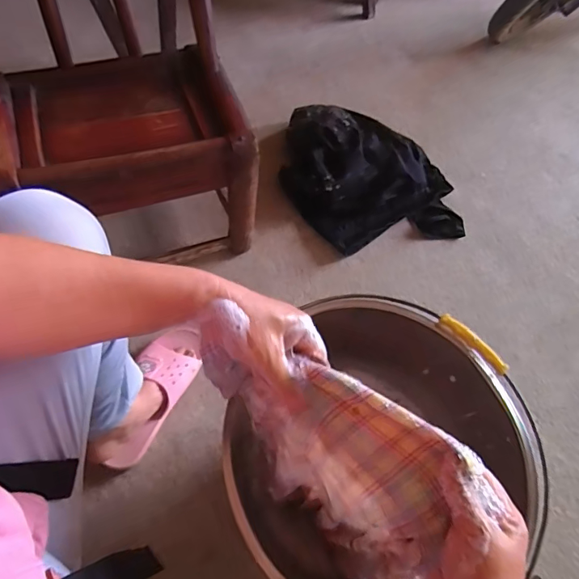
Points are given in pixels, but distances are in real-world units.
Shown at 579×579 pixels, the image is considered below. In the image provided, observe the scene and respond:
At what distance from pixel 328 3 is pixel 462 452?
1488 millimetres

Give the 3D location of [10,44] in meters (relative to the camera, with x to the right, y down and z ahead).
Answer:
(-0.898, -0.791, 1.453)

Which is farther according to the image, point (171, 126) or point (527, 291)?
point (527, 291)

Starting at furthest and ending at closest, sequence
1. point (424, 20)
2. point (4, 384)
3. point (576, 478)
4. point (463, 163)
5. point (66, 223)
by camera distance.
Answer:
point (424, 20)
point (463, 163)
point (576, 478)
point (66, 223)
point (4, 384)

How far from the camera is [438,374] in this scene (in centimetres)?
60.2

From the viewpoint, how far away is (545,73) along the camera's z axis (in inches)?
51.80

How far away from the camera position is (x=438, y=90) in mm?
1233

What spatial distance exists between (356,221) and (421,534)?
68.7 cm

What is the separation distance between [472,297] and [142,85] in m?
0.720

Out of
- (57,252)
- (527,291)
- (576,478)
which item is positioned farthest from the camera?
(527,291)

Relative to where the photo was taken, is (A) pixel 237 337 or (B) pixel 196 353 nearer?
(A) pixel 237 337

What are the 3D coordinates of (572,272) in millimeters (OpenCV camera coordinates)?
(599, -35, 952)

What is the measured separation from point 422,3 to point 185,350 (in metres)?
1.400

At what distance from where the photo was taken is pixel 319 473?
410 mm

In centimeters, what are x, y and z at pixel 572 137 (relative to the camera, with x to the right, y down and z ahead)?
(74.0, -39.7, 118.1)

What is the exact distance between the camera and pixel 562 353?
86.0 centimetres

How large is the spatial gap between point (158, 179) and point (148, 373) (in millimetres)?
298

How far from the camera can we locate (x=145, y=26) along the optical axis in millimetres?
1383

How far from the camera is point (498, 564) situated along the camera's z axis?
0.289 metres

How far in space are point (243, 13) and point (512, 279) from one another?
3.534 ft

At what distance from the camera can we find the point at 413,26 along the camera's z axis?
1402 millimetres

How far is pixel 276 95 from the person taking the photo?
1.198 m

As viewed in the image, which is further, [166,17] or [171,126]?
[166,17]
